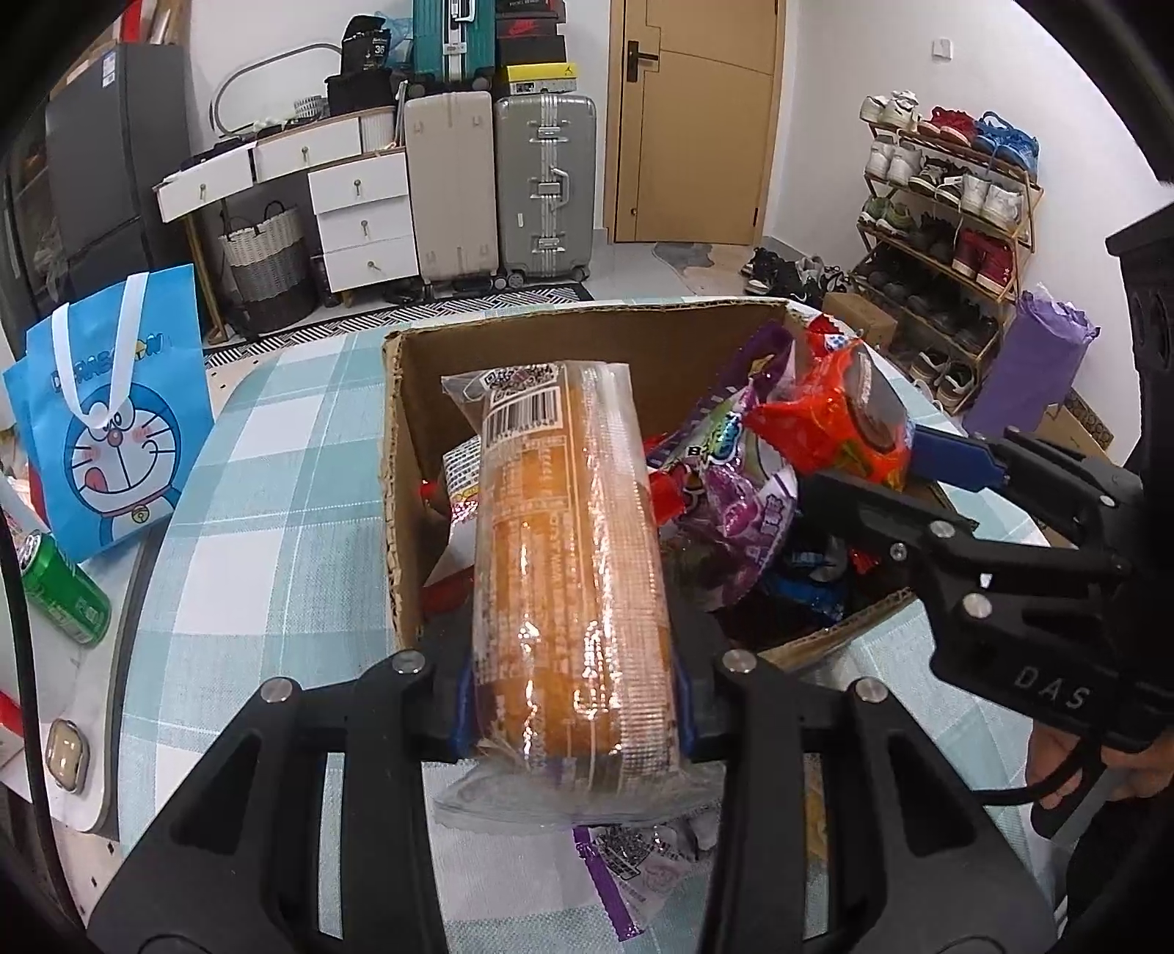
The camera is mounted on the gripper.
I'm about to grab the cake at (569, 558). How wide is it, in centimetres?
~3.7 centimetres

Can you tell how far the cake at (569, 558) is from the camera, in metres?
~0.082 metres

